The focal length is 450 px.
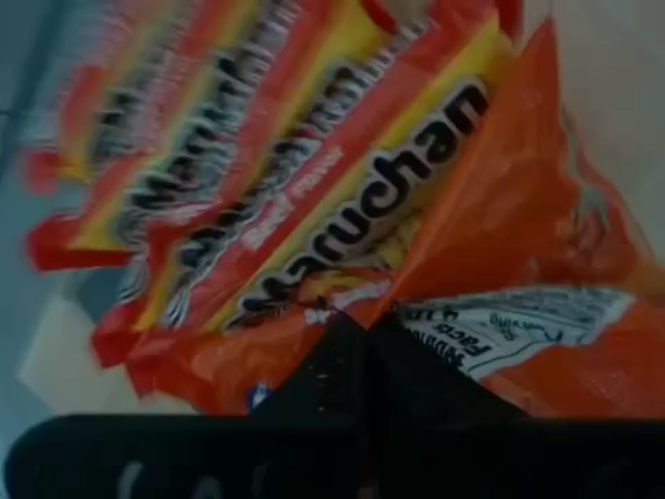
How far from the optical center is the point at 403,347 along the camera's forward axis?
0.269 ft

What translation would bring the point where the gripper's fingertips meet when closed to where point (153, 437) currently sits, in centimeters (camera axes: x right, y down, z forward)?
(-2.2, -0.6, -7.5)

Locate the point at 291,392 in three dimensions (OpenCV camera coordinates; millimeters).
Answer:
(-6, 21, 65)

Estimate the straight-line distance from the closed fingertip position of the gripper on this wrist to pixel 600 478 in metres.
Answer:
0.074

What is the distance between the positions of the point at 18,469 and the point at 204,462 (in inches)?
0.58

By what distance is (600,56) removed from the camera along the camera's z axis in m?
0.185

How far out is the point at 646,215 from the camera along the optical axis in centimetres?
19.1

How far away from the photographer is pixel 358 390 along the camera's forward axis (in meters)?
0.067

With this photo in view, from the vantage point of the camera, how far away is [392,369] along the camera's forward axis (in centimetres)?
7.4

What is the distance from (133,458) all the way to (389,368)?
48 mm

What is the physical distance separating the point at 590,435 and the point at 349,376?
1.57 inches

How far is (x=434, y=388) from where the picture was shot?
66 millimetres

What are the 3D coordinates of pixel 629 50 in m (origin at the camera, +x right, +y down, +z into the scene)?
(0.119, -0.080, 0.181)

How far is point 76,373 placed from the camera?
1.021 feet

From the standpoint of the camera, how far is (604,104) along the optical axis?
18.8 cm

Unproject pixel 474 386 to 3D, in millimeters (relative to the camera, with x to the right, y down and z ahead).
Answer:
(21, 21, 67)

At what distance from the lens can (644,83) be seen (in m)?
0.182

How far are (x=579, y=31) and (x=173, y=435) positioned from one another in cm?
21.6

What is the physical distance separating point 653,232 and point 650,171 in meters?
0.026
